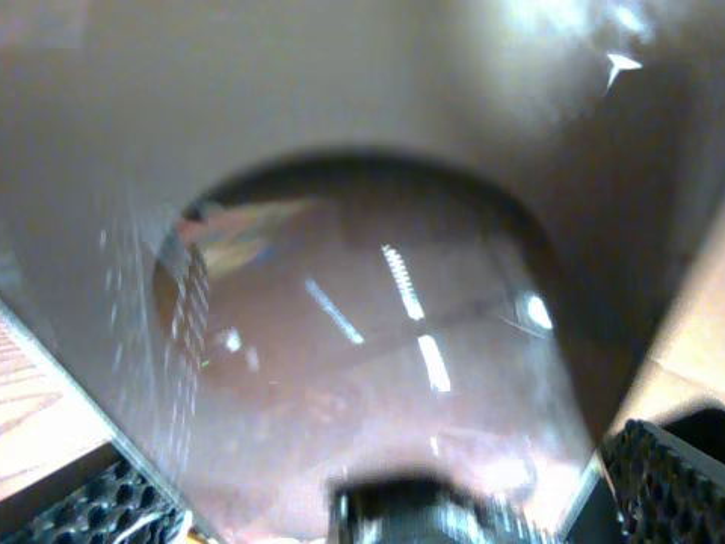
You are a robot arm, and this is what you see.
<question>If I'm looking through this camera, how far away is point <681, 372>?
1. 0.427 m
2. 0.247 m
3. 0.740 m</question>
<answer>3. 0.740 m</answer>
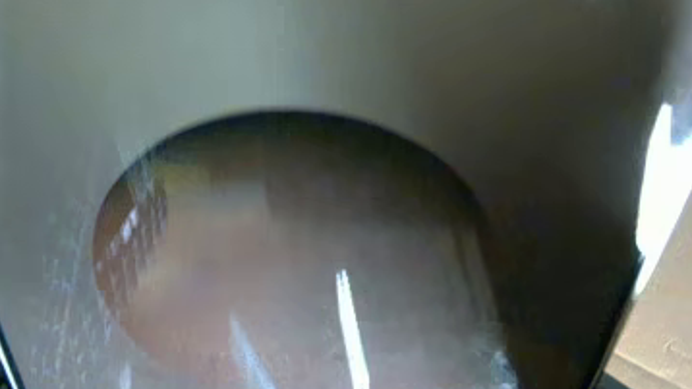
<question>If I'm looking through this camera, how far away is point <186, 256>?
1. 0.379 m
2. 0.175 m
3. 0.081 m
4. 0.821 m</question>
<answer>3. 0.081 m</answer>
